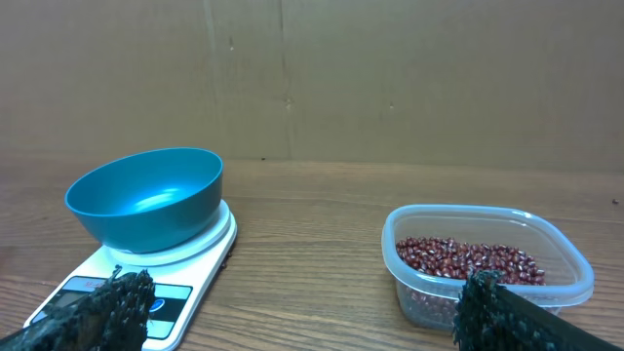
Tell me the sideways offset of the white scale near (182,267) relative to the end effector. [cm] Leave out the unit. Positive means right.
-13.8
How far past the fingertips, in the pointing direction, is the white scale near (182,267)? [cm] Leave out the unit.
19.6
